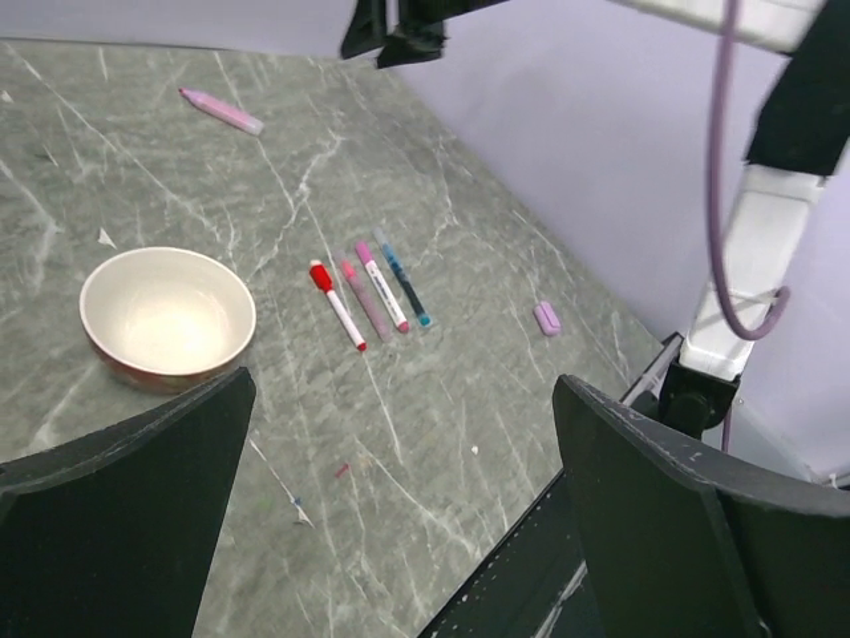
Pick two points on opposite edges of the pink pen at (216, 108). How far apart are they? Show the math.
True span ~ 10.5 cm
Edges: (179, 91), (262, 129)
Span in the image = sqrt((262 - 179)**2 + (129 - 91)**2) = 91 px
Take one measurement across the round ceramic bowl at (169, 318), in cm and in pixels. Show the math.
True span ~ 11.6 cm
Edges: (96, 350), (238, 279)
Span in the image = sqrt((238 - 96)**2 + (350 - 279)**2) = 159 px
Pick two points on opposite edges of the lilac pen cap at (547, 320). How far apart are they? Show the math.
True span ~ 4.5 cm
Edges: (539, 303), (554, 334)
Span in the image = sqrt((554 - 539)**2 + (334 - 303)**2) = 34 px
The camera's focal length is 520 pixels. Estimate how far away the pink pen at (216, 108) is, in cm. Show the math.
Depth = focal length * true span / span in the image = 520 * 10.5 / 91 = 60.0 cm
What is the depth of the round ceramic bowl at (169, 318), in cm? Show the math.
Depth = focal length * true span / span in the image = 520 * 11.6 / 159 = 37.9 cm
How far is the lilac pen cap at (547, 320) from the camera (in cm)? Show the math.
Depth = focal length * true span / span in the image = 520 * 4.5 / 34 = 68.8 cm
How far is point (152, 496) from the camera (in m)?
0.096
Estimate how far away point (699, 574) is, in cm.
7.0
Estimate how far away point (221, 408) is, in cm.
12.8
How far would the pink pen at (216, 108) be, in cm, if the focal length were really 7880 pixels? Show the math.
Depth = focal length * true span / span in the image = 7880 * 10.5 / 91 = 909.2 cm
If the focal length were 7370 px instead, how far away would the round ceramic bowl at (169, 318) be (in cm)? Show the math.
Depth = focal length * true span / span in the image = 7370 * 11.6 / 159 = 537.7 cm
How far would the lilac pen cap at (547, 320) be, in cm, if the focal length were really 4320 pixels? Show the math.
Depth = focal length * true span / span in the image = 4320 * 4.5 / 34 = 571.8 cm
